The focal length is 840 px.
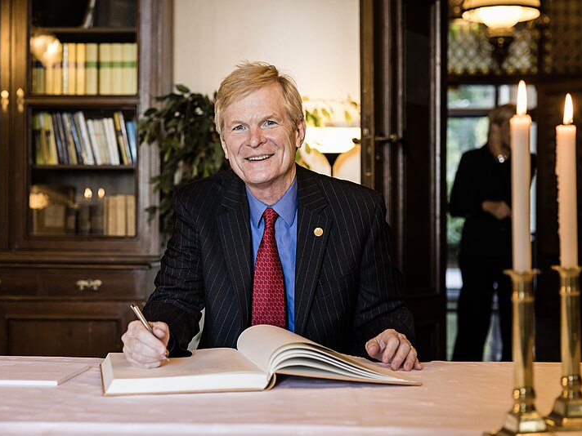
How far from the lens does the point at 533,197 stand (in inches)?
366

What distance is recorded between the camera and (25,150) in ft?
13.1

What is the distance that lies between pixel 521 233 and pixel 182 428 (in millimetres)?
524

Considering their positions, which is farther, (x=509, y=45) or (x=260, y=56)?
(x=509, y=45)

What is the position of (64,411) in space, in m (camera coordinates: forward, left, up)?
(1.24, 0.34, -0.29)

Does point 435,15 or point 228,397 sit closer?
point 228,397

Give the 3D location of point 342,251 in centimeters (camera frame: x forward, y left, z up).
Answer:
(204, -13, -8)

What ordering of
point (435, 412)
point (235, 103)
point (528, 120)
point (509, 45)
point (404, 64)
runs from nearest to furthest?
point (528, 120)
point (435, 412)
point (235, 103)
point (404, 64)
point (509, 45)

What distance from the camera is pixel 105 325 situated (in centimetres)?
386

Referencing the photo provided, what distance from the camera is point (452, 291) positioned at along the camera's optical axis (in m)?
10.6

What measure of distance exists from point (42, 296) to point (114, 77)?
1.09 m

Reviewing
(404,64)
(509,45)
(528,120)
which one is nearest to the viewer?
(528,120)

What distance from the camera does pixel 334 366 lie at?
1.42m

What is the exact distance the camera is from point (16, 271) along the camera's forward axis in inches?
154

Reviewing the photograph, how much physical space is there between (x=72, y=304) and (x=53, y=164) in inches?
27.4

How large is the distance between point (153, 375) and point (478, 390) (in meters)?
0.54

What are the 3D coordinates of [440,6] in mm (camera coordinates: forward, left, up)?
(3999, -709, 1005)

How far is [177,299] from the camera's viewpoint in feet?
6.68

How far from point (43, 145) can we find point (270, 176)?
2326 mm

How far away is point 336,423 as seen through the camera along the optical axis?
1.17 m

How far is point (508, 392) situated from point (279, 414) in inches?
16.2

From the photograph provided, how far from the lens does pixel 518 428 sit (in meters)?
1.04
